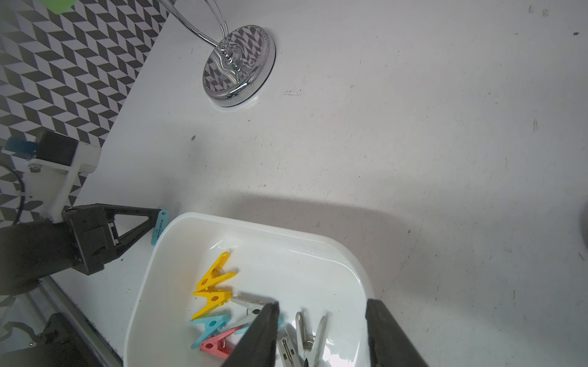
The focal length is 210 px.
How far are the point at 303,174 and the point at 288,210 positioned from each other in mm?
45

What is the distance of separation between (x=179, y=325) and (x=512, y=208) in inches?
14.54

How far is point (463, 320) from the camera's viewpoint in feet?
0.543

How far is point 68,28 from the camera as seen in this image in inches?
18.00

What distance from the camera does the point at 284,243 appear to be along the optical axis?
23.3 centimetres

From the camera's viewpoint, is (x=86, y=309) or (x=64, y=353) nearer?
(x=64, y=353)

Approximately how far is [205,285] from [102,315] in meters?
0.207

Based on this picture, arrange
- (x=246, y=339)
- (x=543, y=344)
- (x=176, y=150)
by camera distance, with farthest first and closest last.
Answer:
1. (x=176, y=150)
2. (x=543, y=344)
3. (x=246, y=339)

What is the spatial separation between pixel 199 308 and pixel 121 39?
66.2 centimetres

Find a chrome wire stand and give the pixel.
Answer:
[239,63]

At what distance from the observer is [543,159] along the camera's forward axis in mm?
177

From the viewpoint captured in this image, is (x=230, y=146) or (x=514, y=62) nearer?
(x=514, y=62)

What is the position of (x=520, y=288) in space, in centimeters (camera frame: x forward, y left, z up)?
(15.9, -16.9, -7.2)

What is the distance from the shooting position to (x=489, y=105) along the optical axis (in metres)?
0.204

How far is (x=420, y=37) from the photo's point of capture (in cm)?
25.4

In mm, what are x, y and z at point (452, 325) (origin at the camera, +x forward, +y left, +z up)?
(167, -121, -104)

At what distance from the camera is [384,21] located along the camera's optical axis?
28.1 centimetres

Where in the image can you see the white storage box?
[254, 223]

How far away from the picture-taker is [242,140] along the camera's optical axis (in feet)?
1.016
